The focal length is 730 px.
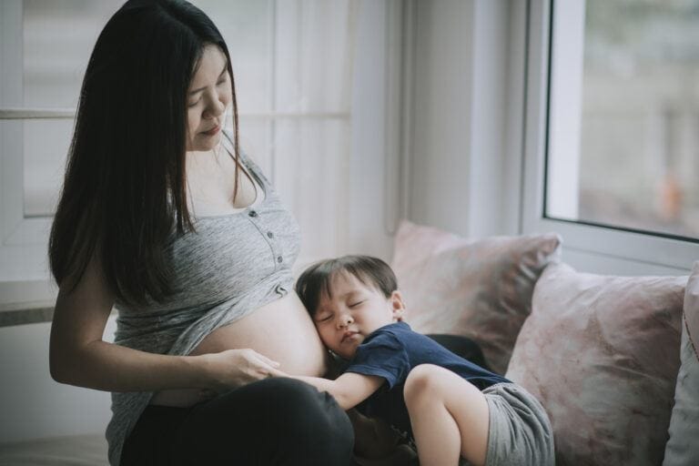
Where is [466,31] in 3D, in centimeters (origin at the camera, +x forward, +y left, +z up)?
(227, -36, 62)

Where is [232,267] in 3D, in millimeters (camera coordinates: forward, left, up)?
(1363, 217, -63)

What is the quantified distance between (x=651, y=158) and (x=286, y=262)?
8.69 ft

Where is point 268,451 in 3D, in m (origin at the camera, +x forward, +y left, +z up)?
(1.15, 0.13, -0.34)

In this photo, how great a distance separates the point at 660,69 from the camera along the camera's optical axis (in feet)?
7.18

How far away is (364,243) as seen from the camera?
99.2 inches

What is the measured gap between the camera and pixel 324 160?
90.9 inches

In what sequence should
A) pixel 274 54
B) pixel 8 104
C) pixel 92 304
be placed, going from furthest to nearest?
pixel 274 54 > pixel 8 104 > pixel 92 304

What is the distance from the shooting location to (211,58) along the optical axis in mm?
1312

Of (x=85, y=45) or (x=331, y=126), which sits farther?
(x=331, y=126)

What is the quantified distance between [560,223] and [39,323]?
1472 mm

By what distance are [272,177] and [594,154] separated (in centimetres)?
102

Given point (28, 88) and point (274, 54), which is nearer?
point (28, 88)

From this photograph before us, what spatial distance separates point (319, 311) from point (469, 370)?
1.09 feet

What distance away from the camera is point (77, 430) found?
6.44 ft

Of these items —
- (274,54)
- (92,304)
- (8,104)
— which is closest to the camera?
(92,304)

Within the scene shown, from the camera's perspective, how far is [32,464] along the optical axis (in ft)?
5.34

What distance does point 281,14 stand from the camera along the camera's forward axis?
7.18ft

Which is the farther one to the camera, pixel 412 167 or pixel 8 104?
pixel 412 167

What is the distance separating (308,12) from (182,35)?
1.01m

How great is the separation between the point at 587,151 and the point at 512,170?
24 cm

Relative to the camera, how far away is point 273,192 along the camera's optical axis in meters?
1.57

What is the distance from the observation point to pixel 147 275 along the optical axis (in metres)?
1.26
